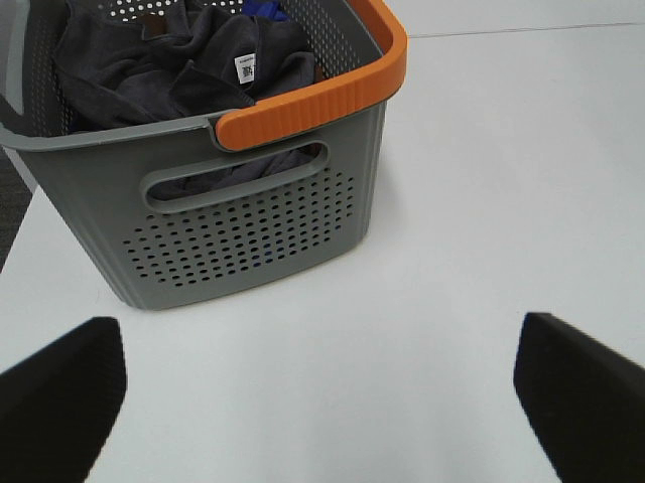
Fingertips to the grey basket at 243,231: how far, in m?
0.243

